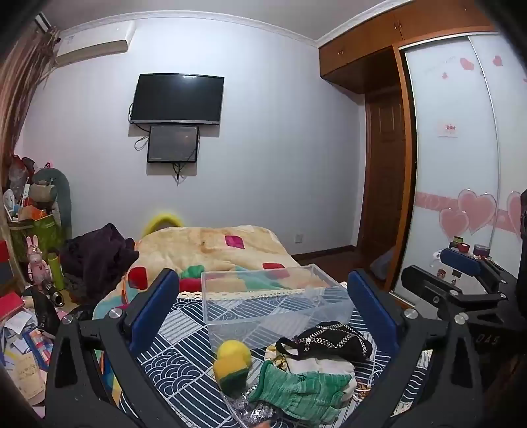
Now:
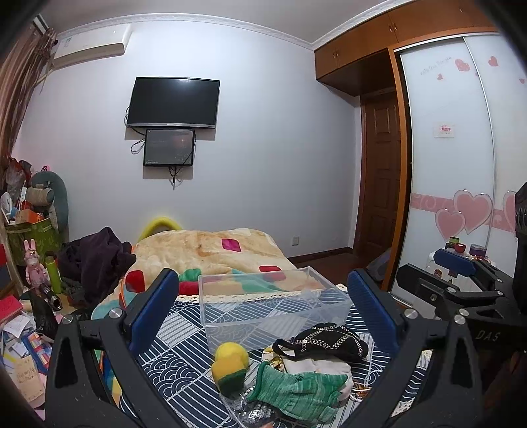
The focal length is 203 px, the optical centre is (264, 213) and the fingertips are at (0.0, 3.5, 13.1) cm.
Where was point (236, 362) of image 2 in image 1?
[238, 361]
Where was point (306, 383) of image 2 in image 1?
[309, 383]
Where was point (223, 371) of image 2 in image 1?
[225, 369]
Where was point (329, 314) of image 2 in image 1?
[333, 312]
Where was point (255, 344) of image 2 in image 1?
[257, 342]
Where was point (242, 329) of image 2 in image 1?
[244, 327]
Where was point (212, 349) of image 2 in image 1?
[214, 347]
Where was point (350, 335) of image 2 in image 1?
[354, 334]
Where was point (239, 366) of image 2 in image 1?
[241, 365]
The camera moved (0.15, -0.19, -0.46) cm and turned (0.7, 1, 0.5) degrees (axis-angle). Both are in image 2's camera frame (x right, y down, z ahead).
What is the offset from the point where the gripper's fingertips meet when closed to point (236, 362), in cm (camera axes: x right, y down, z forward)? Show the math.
Same point in image 1: (238, 361)
Lens distortion: too large to triangulate
Depth ~ 18.4 cm
Right of the camera ~ -3.2 cm
Down from the camera ~ 17.1 cm
Offset = (right, down, depth) - fingertips = (-3.2, 17.1, 18.4) - (0.0, 3.5, 13.1) = (-3.2, 13.6, 5.3) cm
Is that point where the fingertips would close? no
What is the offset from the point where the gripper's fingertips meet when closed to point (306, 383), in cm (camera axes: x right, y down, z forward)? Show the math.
Same point in image 1: (309, 383)
Lens distortion: too large to triangulate
Depth ~ 15.8 cm
Right of the camera ~ 4.6 cm
Down from the camera ~ 18.5 cm
Offset = (right, down, depth) - fingertips = (4.6, 18.5, 15.8) - (0.0, 3.5, 13.1) = (4.6, 15.0, 2.7) cm
Is that point where the fingertips would close? no
